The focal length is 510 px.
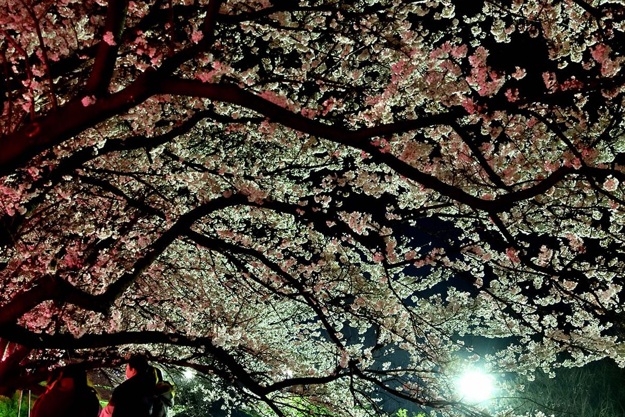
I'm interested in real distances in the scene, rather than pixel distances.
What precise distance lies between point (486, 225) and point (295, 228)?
343 centimetres

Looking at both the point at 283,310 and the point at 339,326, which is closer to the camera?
the point at 339,326

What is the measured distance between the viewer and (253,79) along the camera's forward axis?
7.58 meters

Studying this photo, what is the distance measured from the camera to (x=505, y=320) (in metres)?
8.90

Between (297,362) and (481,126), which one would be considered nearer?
(481,126)

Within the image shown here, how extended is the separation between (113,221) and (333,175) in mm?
4258

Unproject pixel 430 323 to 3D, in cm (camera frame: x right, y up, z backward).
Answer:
(188, -186, -846)

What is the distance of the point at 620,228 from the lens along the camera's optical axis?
301 inches

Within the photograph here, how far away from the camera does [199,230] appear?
10.4 meters

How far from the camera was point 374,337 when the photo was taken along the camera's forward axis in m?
9.09

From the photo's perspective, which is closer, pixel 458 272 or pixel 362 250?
pixel 458 272

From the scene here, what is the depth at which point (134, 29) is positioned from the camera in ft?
21.1

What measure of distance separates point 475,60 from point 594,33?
1.35m

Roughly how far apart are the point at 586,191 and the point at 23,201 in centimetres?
800

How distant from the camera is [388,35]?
290 inches

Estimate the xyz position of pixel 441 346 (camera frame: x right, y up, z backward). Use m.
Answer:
(2.05, -2.23, -8.44)

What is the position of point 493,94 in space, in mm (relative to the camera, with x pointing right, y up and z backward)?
(1979, 1261, -5909)

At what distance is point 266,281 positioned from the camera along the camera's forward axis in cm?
904

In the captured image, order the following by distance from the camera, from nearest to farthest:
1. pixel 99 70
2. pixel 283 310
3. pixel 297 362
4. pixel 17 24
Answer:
1. pixel 99 70
2. pixel 17 24
3. pixel 297 362
4. pixel 283 310

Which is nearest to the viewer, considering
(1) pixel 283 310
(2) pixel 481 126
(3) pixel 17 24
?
(3) pixel 17 24

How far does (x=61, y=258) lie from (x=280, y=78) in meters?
6.12

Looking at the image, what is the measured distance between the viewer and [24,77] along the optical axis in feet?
21.1

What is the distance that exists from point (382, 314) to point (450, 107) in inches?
131
